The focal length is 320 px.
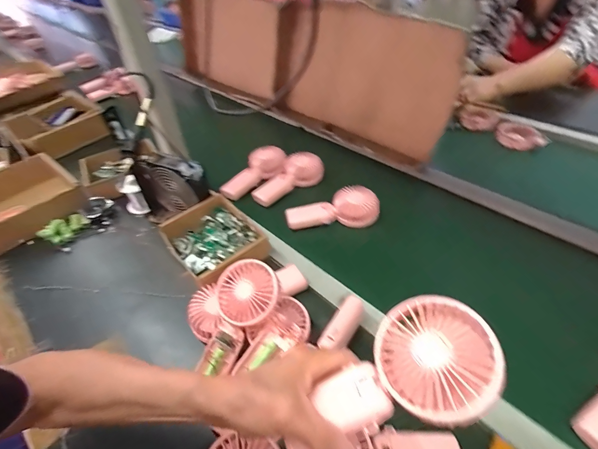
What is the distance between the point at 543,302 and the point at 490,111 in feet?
1.63

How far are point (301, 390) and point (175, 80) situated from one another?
120.8 centimetres

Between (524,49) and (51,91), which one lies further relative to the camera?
(51,91)

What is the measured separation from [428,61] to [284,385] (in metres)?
0.72

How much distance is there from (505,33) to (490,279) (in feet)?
2.86

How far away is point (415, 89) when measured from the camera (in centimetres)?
73.1

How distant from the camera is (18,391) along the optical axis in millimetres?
295

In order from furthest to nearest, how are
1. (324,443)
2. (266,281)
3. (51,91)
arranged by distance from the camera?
1. (51,91)
2. (266,281)
3. (324,443)

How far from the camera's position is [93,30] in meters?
2.13

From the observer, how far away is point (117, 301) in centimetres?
53.1

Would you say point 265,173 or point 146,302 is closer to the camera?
point 146,302

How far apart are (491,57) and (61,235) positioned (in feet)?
4.49

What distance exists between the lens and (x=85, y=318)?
0.52 meters

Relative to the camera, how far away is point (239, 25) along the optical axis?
1154 millimetres

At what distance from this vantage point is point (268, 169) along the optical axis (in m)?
0.74

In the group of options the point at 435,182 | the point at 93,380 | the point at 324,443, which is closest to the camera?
the point at 324,443

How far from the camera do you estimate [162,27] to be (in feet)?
5.78

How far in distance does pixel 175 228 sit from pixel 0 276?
1.031ft

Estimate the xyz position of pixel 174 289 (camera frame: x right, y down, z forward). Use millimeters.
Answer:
(-213, 111, 538)

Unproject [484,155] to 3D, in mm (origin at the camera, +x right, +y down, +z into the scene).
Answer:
(543, -203, 922)

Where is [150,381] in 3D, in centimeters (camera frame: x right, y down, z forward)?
(-13.9, 14.7, 29.5)

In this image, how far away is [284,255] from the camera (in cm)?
57.0

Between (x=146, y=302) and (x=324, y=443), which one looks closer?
(x=324, y=443)
